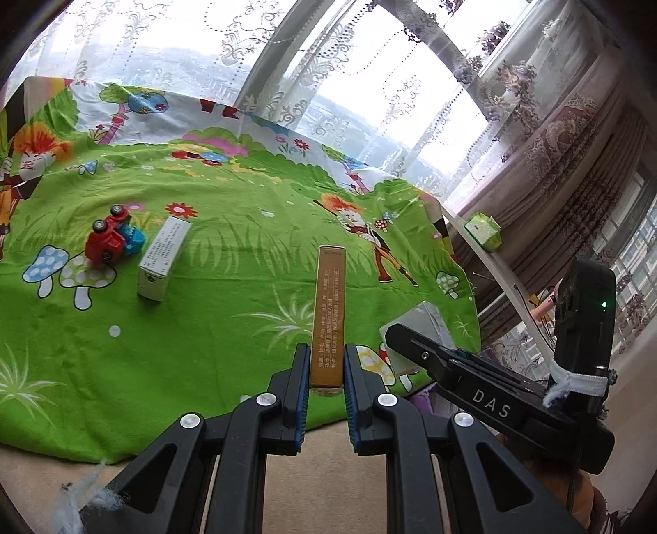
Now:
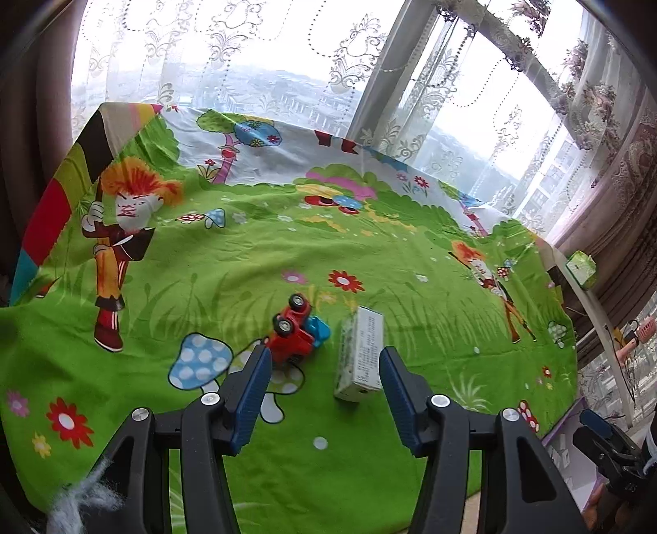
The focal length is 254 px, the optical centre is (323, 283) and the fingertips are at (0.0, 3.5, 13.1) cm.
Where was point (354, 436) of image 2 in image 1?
[151, 331]
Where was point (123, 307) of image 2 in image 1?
[9, 231]
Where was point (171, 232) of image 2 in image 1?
[53, 177]
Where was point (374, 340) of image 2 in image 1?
[172, 239]
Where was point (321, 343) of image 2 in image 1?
[136, 248]
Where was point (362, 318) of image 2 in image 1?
[168, 223]
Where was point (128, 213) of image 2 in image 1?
[28, 167]
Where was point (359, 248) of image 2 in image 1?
[207, 188]
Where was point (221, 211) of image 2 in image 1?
[95, 161]
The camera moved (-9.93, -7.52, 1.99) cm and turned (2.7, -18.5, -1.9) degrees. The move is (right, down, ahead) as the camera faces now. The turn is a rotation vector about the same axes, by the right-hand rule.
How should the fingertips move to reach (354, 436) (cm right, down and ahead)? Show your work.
Match in image 1: (151, 331)
Lens distortion: too large to triangulate
Depth ~ 16.6 cm
Right of the camera ~ 2.3 cm
Down from the camera ~ 11.5 cm
Offset = (right, down, depth) - fingertips = (2.3, 11.5, 16.6) - (0.0, 3.5, 13.1) = (2.3, 8.0, 3.5) cm
Is that point where the fingertips would close? no
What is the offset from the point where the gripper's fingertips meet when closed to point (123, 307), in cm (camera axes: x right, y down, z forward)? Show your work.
Match in image 1: (9, 231)
Lens distortion: too large to triangulate
Depth ~ 16.4 cm
Right of the camera ~ -16.9 cm
Down from the camera ~ 1.9 cm
Offset = (right, down, depth) - fingertips = (-16.9, 1.9, 16.4) - (0.0, 3.5, 13.1) = (-16.9, -1.6, 3.3) cm
Is that point where the fingertips would close? no
